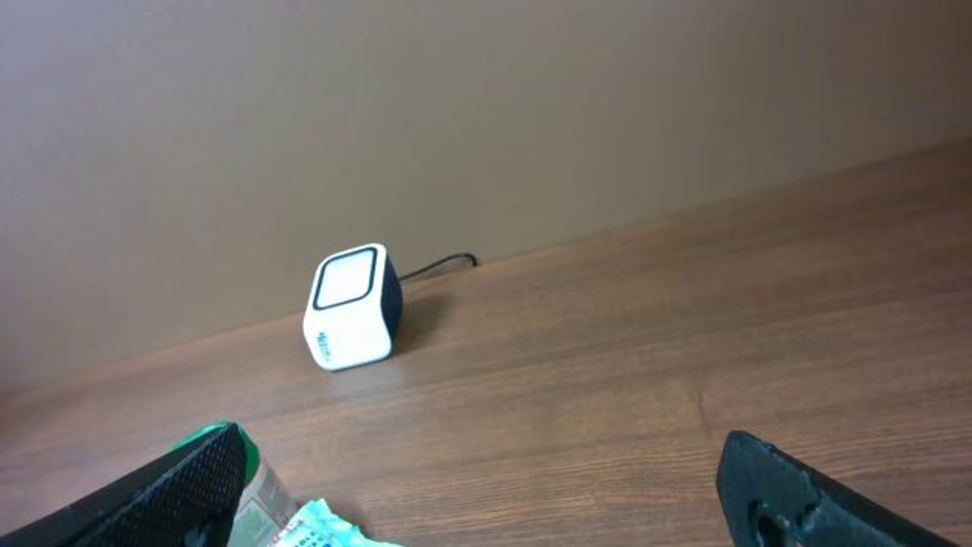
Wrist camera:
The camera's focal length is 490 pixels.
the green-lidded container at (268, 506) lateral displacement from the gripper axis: left: 133 mm
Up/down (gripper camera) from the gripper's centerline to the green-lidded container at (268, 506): down
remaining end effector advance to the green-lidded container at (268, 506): 143 mm
